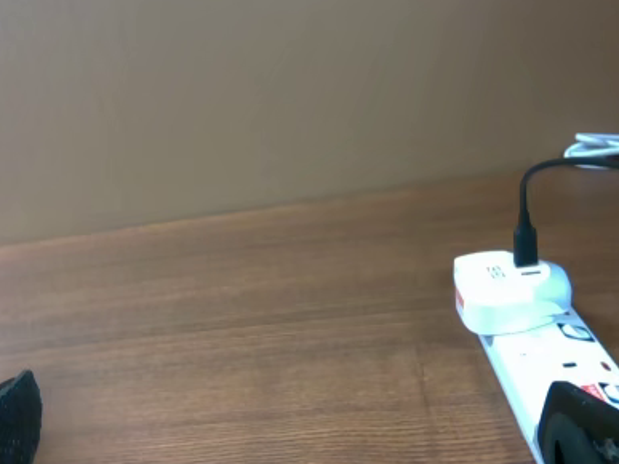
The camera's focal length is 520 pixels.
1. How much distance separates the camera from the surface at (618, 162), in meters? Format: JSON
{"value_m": 0.555}
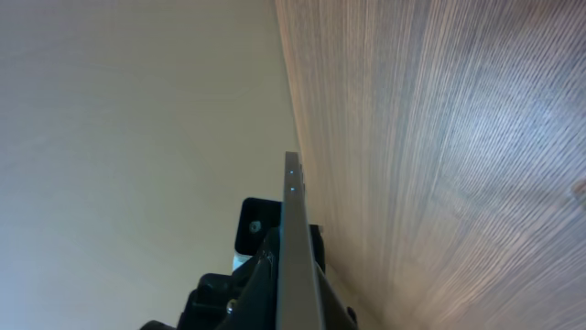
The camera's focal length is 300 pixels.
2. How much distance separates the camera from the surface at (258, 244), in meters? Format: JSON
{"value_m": 0.195}
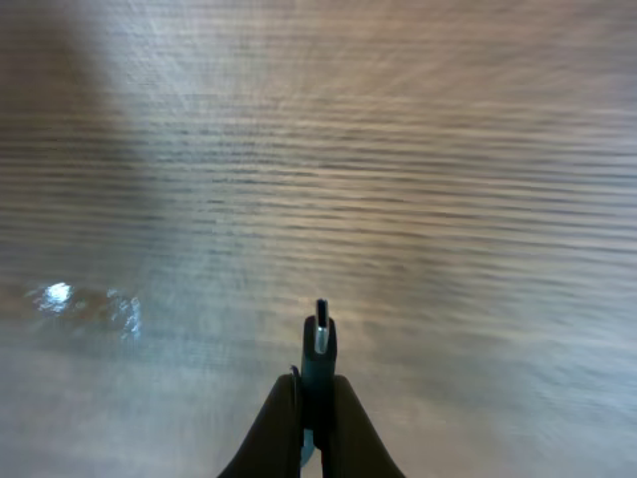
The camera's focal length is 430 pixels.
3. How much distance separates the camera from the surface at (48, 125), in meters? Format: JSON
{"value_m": 0.113}
